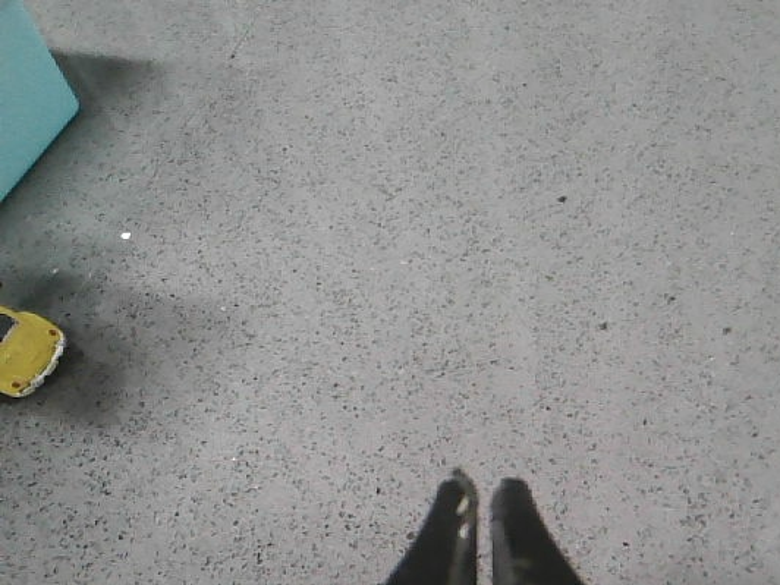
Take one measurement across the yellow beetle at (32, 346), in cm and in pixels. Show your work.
Real span: about 4.1 cm
Edge pixels: (32, 314), (32, 392)
Span in pixels = 392 - 314 = 78 px
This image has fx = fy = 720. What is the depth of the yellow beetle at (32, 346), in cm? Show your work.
Distance = focal length * real span / span in pixels = 720 * 4.1 / 78 = 37.8 cm
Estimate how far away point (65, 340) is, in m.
0.397
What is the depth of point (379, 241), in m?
0.419
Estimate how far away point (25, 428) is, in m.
0.377
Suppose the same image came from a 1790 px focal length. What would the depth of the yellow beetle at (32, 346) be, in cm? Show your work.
Distance = focal length * real span / span in pixels = 1790 * 4.1 / 78 = 94.1 cm
